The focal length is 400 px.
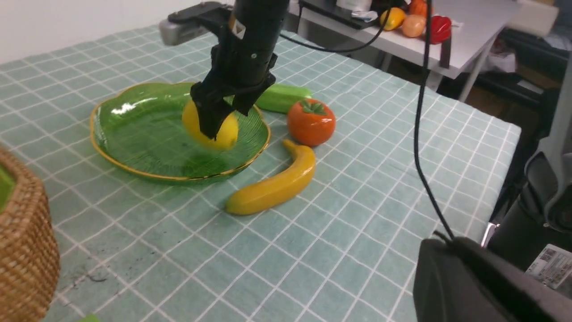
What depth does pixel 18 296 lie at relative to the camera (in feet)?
1.107

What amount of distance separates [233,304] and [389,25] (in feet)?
3.579

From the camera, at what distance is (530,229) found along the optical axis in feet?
1.562

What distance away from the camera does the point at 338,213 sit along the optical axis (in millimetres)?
582

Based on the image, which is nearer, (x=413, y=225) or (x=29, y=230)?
(x=29, y=230)

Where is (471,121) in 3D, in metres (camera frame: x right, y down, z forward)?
(0.396, -0.095, 0.881)

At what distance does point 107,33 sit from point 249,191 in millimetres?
582

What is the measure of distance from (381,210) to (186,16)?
1.234 feet

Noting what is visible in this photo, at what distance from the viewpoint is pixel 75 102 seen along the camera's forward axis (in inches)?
26.96

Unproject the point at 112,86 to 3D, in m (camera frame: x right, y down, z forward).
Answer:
(-0.327, -0.147, 0.750)

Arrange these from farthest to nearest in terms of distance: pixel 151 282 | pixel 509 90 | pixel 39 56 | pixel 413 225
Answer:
pixel 509 90, pixel 39 56, pixel 413 225, pixel 151 282

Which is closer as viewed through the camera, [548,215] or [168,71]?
[548,215]

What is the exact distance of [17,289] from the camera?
0.331 metres

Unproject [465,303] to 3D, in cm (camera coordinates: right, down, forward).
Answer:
(3.7, 2.9, 8.5)

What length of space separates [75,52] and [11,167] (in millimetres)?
564

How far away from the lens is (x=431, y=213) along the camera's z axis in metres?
0.620

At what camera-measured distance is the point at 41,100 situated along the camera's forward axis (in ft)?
2.193

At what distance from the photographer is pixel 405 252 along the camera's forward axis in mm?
543

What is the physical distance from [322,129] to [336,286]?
0.264 metres

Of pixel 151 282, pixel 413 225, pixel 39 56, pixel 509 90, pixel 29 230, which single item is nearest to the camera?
pixel 29 230

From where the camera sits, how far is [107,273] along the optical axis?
433mm

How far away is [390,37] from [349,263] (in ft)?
3.045

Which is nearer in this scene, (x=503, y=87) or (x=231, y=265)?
(x=231, y=265)
